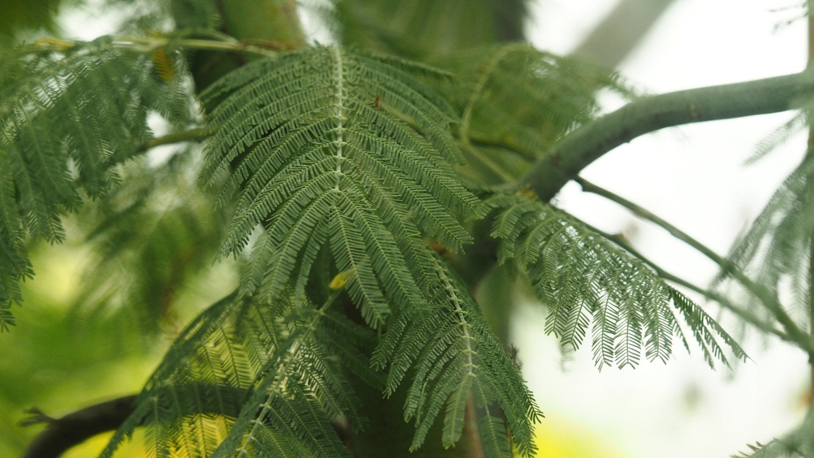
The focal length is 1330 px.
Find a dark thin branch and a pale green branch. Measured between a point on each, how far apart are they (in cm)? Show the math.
Dark thin branch: pixel (691, 285), depth ≈ 50.9 cm
Pale green branch: pixel (717, 259), depth ≈ 53.2 cm
Difference across the image ≈ 1.9 cm
Depth difference = 53.2 − 50.9 = 2.3 cm
Straight-line distance = √(difference across the image² + depth difference²) = √(1.9² + 2.3²) = 3.0 cm
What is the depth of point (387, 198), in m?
0.43
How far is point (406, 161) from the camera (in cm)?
44.8
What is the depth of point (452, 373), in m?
0.42
